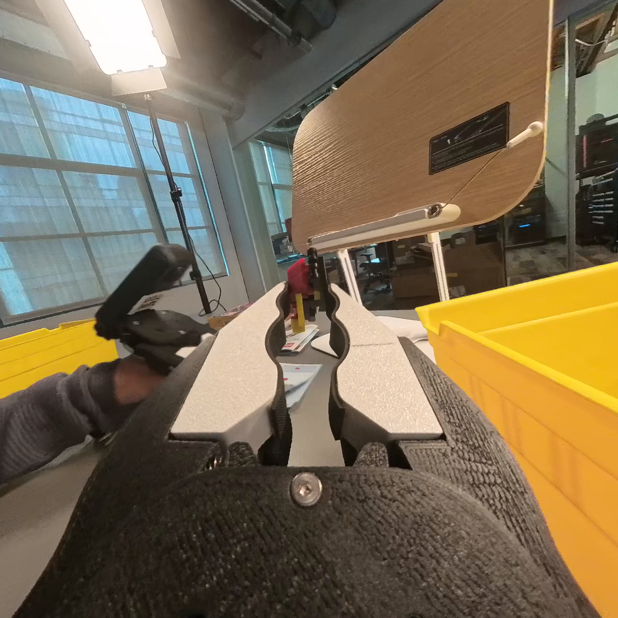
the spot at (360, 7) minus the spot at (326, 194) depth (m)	1.81
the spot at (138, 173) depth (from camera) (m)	2.97
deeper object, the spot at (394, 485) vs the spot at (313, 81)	spot at (313, 81)
